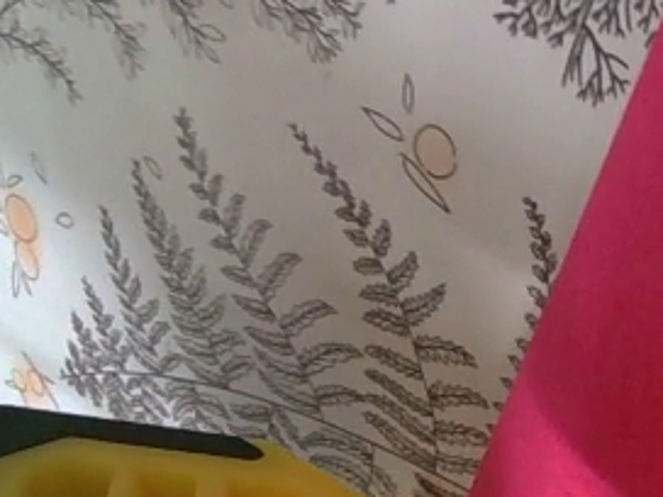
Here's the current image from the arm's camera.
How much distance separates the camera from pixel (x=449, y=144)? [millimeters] about 124 millimeters
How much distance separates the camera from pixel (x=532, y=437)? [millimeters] about 120 millimeters
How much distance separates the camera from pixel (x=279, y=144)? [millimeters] about 150 millimeters
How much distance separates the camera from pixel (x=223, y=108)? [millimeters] about 157 millimeters
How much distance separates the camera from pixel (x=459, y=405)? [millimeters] about 137 millimeters
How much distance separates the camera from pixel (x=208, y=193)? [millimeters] about 167 millimeters
